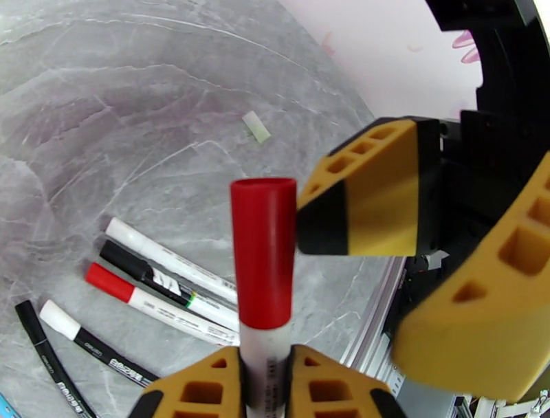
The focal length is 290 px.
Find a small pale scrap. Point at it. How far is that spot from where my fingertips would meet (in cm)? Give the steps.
Where the fingertips would meet: pixel (275, 357), depth ≈ 9.0 cm
Small pale scrap: pixel (255, 128), depth ≈ 31.8 cm
Forward = object depth − fingertip depth = 31.8 − 9.0 = 22.8 cm
Right of the fingertips ≈ -1.7 cm
Down from the fingertips ≈ -14.9 cm
Straight-line distance = √(forward² + right² + down²) = √(22.8² + (-1.7)² + (-14.9)²) = 27.3 cm
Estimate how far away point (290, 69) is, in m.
0.401
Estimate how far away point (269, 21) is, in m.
0.413
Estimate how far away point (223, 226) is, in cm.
26.7
